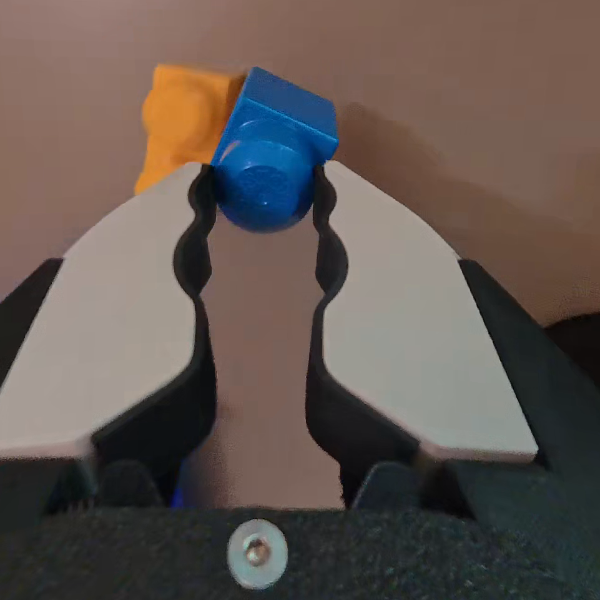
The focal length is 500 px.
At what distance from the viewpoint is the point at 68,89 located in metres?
0.226

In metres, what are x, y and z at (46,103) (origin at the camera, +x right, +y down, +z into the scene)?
(-0.128, -0.099, 0.229)

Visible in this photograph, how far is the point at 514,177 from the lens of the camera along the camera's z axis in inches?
9.49

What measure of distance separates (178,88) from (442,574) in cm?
16.8

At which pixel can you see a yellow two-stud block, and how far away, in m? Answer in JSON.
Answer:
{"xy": [179, 126], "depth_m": 0.178}

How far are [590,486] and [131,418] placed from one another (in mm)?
56

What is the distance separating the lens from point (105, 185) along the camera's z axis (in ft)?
0.818

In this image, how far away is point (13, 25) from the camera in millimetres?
212

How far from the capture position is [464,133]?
0.761ft

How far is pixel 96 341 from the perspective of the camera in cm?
7.6

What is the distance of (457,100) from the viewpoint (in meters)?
0.224

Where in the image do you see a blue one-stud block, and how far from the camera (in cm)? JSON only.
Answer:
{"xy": [280, 126], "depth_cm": 13.1}

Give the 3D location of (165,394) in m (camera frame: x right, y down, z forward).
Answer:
(-0.019, 0.012, 0.071)

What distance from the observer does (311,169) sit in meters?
0.129
